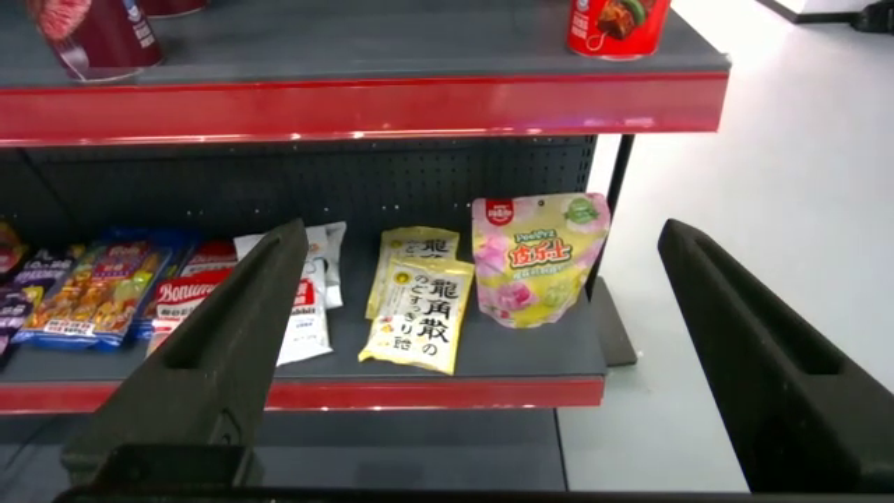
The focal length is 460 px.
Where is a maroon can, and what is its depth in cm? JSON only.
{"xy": [98, 30], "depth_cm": 29.8}
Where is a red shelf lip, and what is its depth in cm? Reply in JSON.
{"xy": [532, 105], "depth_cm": 31.8}
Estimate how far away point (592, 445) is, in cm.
106.9
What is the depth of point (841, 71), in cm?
234.5
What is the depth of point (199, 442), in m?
0.07
